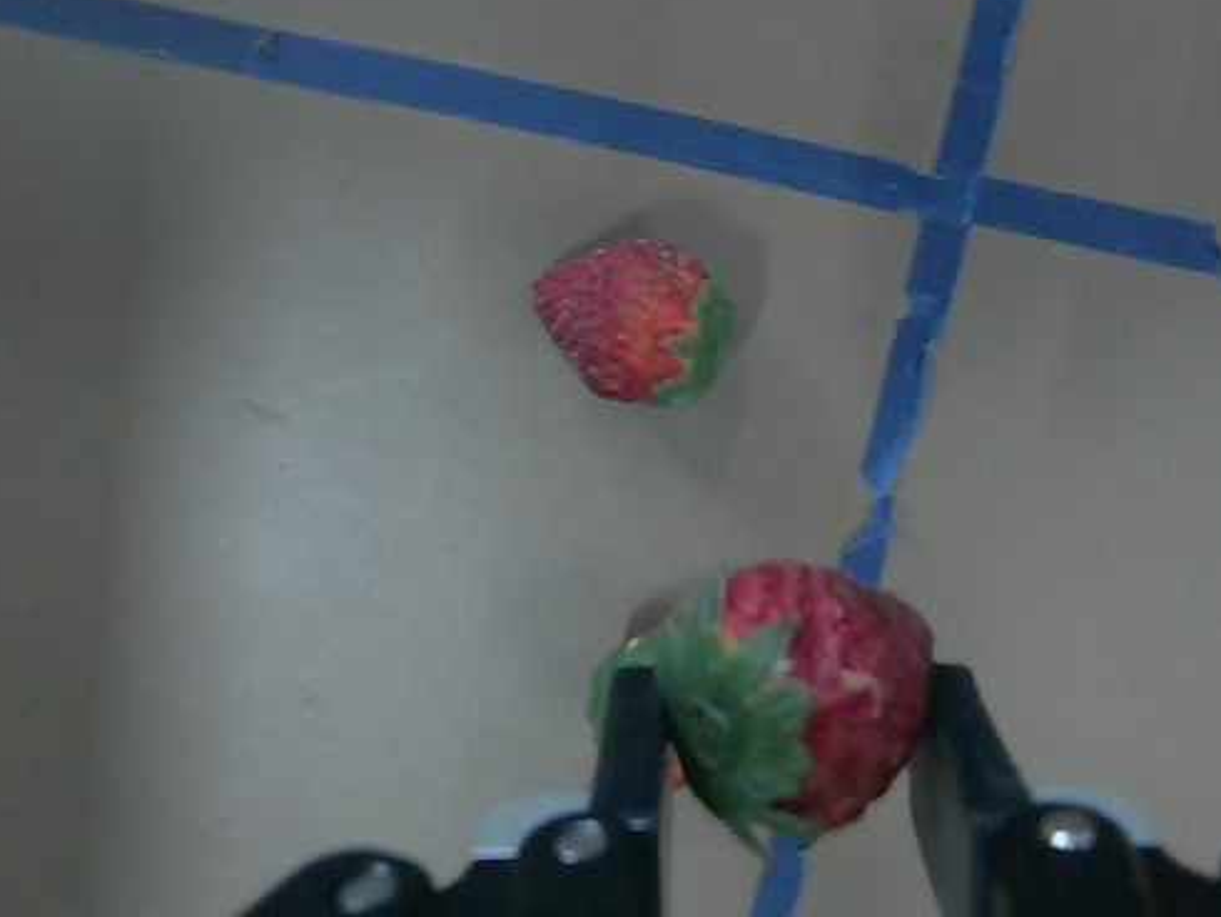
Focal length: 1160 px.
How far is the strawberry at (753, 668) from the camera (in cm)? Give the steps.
Actual size ≈ 3.4 cm
Endpoints: (672, 606), (896, 777)
Apparent size = √((896 − 672)² + (777 − 606)²) = 282 px
Distance = focal length × actual size / apparent size = 1160 × 3.4 / 282 = 14.0 cm
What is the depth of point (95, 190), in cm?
23.0
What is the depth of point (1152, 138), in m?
0.230
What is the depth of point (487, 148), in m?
0.230
